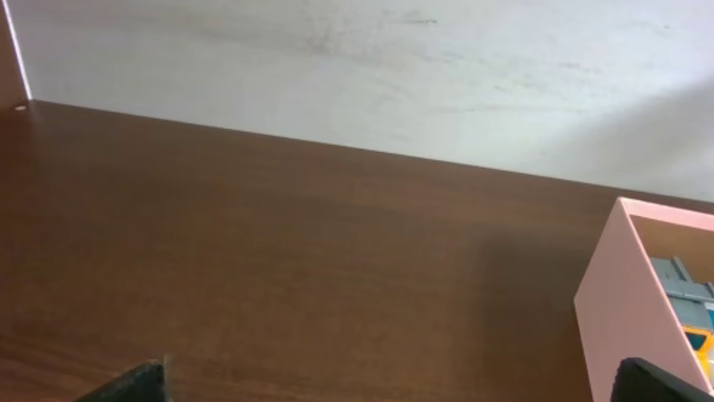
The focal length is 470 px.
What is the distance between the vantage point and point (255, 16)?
576 millimetres

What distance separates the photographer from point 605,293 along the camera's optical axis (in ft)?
1.028

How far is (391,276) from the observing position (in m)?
0.393

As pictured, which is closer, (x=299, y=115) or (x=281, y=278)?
(x=281, y=278)

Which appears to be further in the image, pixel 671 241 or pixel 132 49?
pixel 132 49

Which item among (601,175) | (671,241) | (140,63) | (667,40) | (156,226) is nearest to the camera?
(671,241)

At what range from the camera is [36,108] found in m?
0.662

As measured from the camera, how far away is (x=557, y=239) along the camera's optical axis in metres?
0.466

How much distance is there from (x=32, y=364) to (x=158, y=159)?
29.9 cm

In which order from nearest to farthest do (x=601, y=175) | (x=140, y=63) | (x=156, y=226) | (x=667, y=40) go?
1. (x=156, y=226)
2. (x=667, y=40)
3. (x=601, y=175)
4. (x=140, y=63)

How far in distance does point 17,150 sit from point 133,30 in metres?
0.196

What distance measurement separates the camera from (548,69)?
0.542 m

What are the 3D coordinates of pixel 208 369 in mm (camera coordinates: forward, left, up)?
(298, 94, -107)

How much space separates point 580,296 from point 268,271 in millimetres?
259

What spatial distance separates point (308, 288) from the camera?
0.373 meters

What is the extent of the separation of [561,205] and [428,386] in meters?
0.328

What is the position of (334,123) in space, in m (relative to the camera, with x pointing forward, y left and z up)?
(0.622, 0.029, 0.101)

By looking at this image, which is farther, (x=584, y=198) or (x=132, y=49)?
(x=132, y=49)

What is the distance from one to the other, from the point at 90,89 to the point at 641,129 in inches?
28.47

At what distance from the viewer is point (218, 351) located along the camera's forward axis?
31.2 centimetres

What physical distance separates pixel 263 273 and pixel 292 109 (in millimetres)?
297

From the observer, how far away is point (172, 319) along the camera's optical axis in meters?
0.335

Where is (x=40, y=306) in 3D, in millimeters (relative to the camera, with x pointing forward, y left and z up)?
(339, 220, -74)
